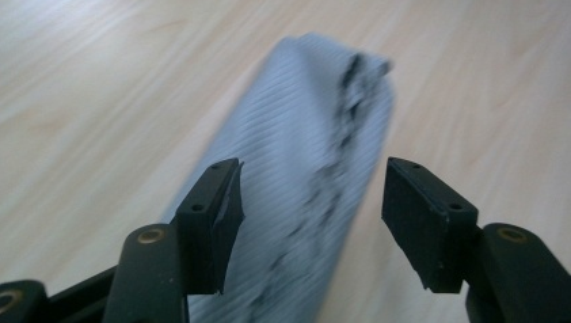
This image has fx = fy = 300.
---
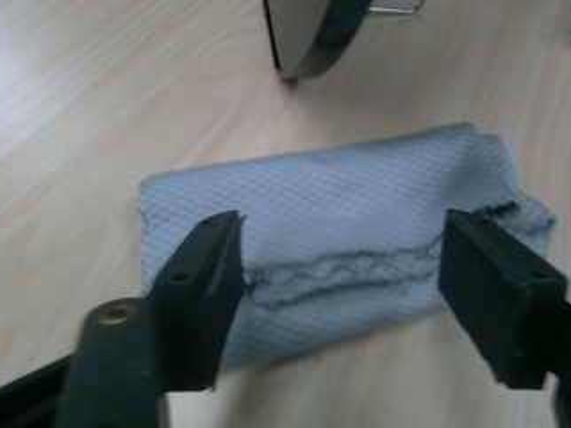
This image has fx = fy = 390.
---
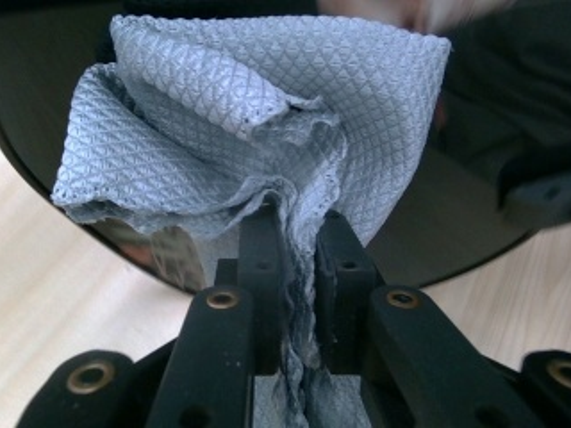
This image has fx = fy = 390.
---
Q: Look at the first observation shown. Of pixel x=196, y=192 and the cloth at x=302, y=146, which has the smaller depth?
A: pixel x=196, y=192
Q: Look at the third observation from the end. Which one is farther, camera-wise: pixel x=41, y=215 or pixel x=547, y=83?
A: pixel x=547, y=83
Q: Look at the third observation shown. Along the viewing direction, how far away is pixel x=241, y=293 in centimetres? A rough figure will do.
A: 7
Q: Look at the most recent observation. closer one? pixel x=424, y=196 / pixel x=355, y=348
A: pixel x=355, y=348
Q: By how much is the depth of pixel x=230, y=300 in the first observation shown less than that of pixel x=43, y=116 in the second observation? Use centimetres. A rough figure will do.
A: 8
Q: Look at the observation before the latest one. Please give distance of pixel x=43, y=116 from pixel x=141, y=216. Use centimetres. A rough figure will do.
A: 7
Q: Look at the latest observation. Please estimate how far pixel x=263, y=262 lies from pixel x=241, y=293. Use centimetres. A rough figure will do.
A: 1
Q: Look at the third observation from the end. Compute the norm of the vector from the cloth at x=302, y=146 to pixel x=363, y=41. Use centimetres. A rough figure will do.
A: 10
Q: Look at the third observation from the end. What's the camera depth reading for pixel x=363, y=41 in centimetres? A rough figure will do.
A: 17
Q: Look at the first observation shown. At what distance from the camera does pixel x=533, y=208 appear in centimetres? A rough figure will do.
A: 14
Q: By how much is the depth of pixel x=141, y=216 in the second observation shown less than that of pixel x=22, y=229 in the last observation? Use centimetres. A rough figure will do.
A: 7
